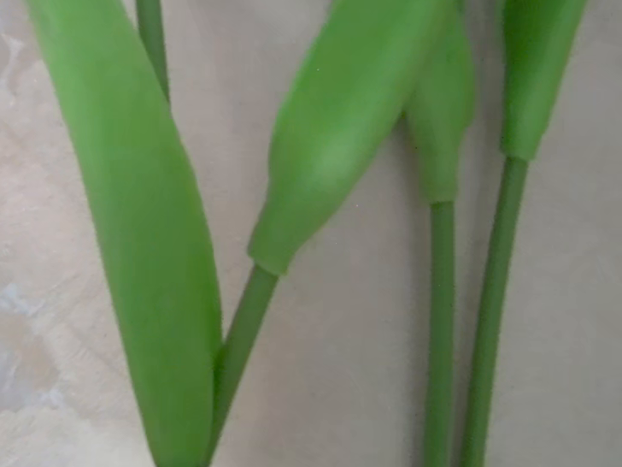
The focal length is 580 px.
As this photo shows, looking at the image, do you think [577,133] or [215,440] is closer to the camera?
[215,440]

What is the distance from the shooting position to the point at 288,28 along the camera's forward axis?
0.146 m

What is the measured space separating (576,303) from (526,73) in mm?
51

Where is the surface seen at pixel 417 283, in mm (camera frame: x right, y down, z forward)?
(23, 10, 145)

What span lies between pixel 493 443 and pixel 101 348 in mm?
91

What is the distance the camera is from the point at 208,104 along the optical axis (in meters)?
0.143

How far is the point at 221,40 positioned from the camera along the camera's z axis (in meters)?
0.144

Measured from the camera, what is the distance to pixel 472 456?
5.55 inches

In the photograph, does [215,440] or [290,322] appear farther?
[290,322]

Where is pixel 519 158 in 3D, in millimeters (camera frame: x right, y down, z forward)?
(44, -16, 143)

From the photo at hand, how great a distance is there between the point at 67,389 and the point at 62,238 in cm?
3.5

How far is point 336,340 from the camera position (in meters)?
0.142

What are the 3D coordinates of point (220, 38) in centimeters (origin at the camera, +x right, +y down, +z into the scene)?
(-2.4, -4.7, 14.4)

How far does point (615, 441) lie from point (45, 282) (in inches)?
5.25

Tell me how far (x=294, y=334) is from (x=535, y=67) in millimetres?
74

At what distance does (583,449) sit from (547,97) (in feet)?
0.237

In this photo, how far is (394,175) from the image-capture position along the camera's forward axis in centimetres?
14.6

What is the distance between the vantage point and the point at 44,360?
0.134 metres

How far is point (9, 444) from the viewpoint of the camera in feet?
0.432

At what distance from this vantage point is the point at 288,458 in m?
0.139
